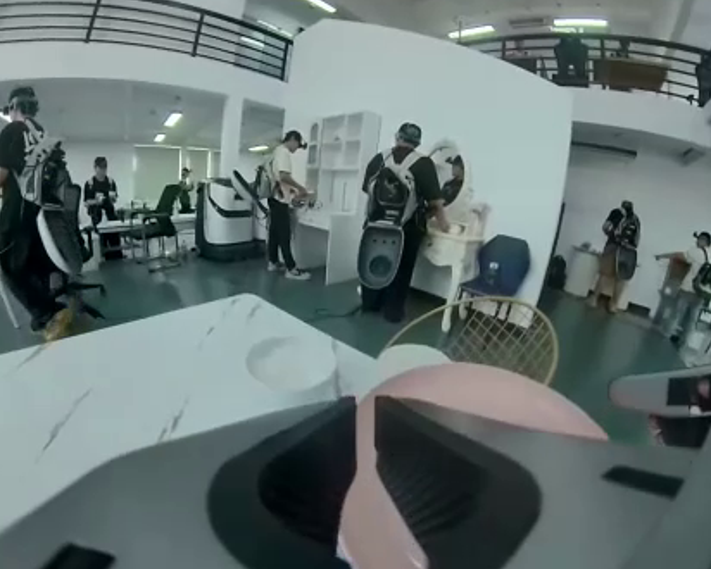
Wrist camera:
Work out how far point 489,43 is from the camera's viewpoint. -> Depth: 2725 mm.
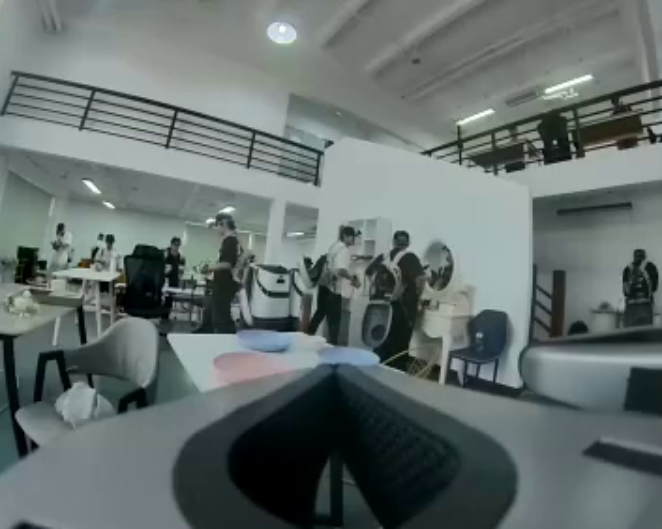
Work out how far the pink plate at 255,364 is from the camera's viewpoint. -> Depth: 924 mm.
